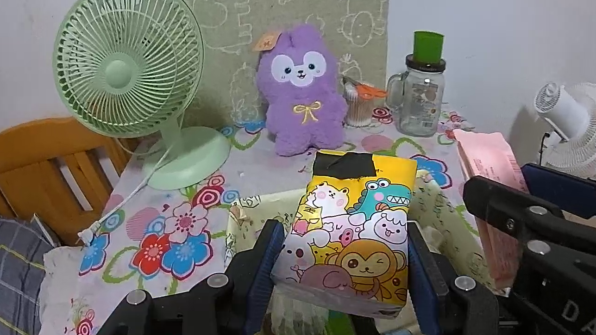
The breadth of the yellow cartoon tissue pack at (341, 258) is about 1.8 in.
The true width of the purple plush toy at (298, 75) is 4.8 in.
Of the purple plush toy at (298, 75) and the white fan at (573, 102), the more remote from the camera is the white fan.
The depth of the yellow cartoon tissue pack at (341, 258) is 3.9 in.
